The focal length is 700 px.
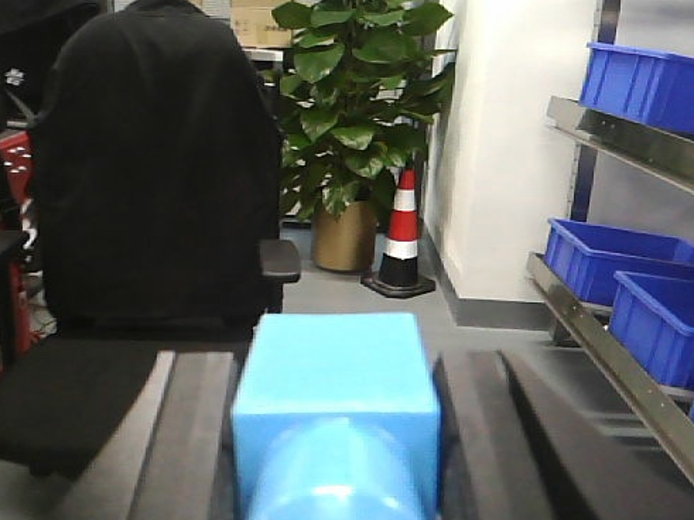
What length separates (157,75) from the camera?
150.5 cm

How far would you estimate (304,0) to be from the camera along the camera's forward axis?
112.49 inches

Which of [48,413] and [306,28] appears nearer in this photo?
[48,413]

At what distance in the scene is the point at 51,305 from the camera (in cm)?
153.3

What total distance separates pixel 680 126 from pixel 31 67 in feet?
5.64

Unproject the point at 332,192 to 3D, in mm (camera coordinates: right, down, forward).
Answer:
(-56, -270, 2806)

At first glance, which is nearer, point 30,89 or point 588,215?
point 30,89

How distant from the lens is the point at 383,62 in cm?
262.0

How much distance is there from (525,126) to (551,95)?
5.13 inches

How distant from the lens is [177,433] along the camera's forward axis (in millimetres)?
89

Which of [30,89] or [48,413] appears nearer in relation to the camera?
[48,413]

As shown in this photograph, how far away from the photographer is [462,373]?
0.323ft

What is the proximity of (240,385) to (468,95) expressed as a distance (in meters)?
2.54

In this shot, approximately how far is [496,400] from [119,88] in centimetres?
154.2

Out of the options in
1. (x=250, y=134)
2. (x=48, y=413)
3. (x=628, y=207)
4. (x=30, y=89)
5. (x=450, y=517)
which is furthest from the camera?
(x=628, y=207)

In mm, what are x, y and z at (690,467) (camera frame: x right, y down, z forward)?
(645, 388, 1375)

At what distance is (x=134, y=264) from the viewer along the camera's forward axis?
5.093 ft

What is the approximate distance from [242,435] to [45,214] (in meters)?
1.56

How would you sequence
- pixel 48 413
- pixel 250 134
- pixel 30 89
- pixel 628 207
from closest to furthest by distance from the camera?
pixel 48 413 → pixel 250 134 → pixel 30 89 → pixel 628 207

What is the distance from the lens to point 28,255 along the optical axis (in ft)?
5.82

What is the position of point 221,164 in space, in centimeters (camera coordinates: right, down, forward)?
(-27.7, -21.1, 153.2)

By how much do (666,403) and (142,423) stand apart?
159.1 centimetres

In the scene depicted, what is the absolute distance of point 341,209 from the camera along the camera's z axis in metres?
2.82
